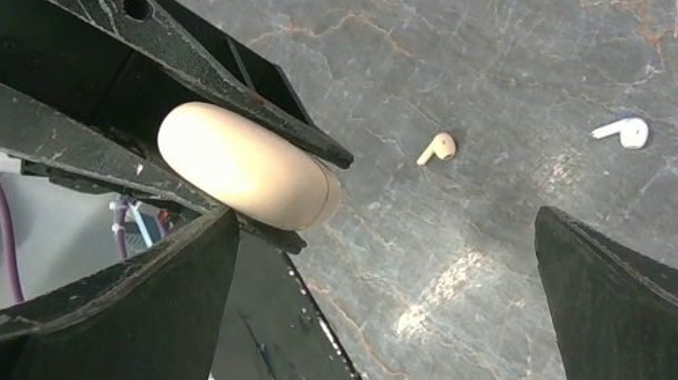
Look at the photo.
What's the along-axis gap between the gripper tips and the pale earbud at (441, 146)? 157 millimeters along the approach axis.
Is the pale earbud at (441, 146) to your left, gripper-wise? Yes or no? No.
